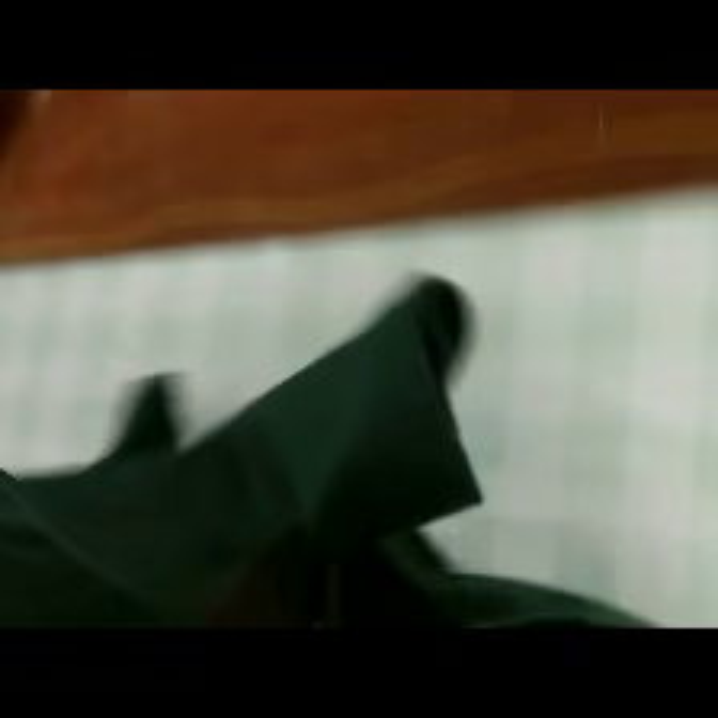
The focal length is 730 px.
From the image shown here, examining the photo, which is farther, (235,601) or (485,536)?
(485,536)

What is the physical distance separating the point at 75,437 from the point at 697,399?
0.511m

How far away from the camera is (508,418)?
501 millimetres

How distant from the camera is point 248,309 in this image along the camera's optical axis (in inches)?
24.31

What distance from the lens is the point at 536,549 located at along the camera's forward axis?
0.478 meters

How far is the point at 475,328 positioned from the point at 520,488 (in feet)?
0.386

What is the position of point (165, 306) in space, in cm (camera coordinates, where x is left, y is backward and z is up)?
(13.2, -66.1, 8.4)

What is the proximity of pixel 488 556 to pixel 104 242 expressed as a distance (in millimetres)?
465

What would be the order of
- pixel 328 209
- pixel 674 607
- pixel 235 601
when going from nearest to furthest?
pixel 235 601 < pixel 674 607 < pixel 328 209

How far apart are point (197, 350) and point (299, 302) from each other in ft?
0.345

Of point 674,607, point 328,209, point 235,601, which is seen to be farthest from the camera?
point 328,209

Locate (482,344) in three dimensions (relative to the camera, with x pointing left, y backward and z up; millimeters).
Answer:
(-121, -519, 38)

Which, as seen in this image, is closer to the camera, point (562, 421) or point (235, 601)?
point (235, 601)

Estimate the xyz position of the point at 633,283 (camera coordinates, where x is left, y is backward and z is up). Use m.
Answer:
(-0.210, -0.481, 0.075)

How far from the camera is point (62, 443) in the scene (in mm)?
686

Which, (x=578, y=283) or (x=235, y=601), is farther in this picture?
(x=578, y=283)

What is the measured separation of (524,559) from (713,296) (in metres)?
0.203

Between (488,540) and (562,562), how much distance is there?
0.157 feet

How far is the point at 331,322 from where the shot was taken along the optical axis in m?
0.577

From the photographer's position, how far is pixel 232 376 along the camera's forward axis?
61.2cm

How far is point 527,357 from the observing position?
0.502 m

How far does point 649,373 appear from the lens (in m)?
0.469

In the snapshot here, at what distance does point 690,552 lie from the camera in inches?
17.27
